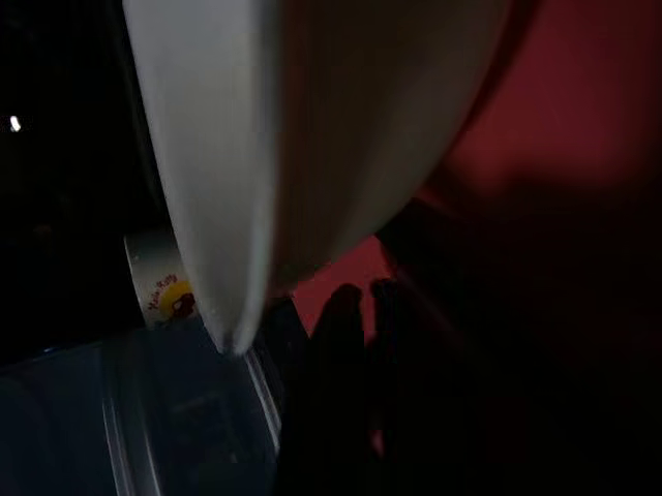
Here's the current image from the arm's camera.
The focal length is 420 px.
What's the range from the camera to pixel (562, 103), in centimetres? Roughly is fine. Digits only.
7

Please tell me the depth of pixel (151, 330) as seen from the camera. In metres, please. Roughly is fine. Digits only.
0.35

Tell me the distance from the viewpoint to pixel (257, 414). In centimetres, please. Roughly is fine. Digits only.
31

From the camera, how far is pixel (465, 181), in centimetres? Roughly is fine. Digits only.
9

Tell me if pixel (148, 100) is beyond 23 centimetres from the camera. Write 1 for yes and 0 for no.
0

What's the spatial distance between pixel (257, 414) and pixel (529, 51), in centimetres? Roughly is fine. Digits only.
30

